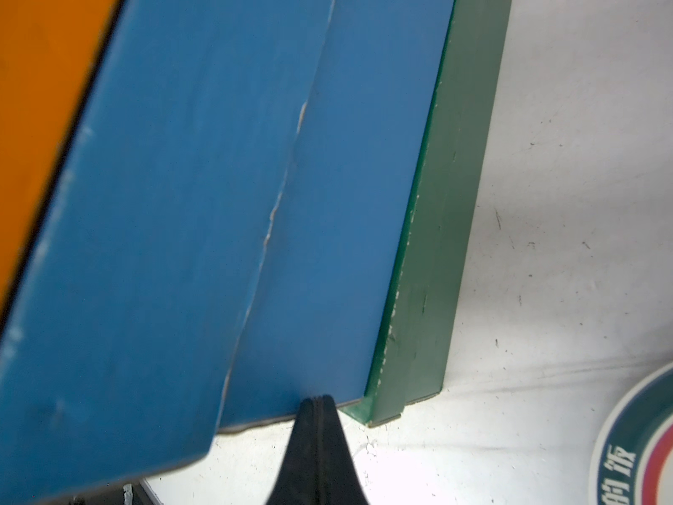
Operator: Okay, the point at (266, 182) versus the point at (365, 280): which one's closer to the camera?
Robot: the point at (266, 182)
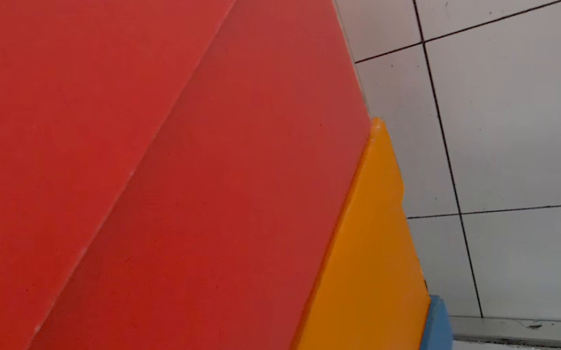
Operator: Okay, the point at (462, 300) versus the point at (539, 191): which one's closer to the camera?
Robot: the point at (539, 191)
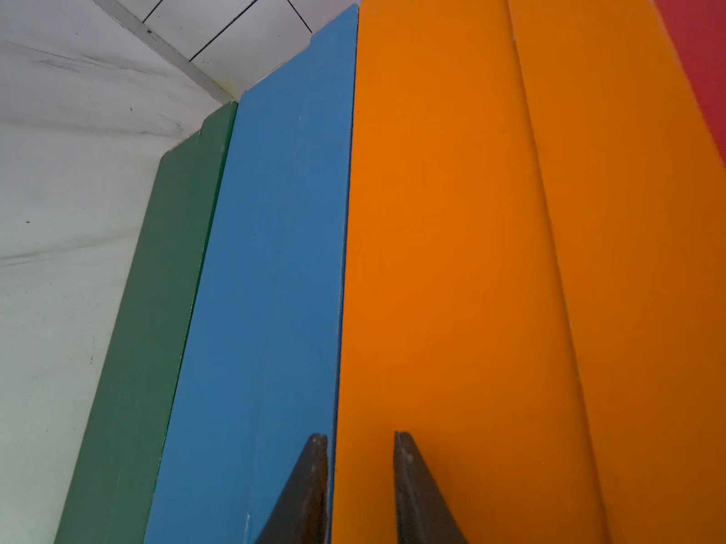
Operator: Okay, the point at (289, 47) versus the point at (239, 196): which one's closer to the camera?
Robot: the point at (239, 196)
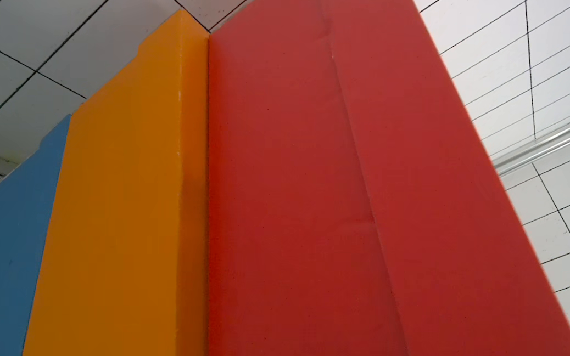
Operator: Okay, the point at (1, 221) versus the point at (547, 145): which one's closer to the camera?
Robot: the point at (1, 221)
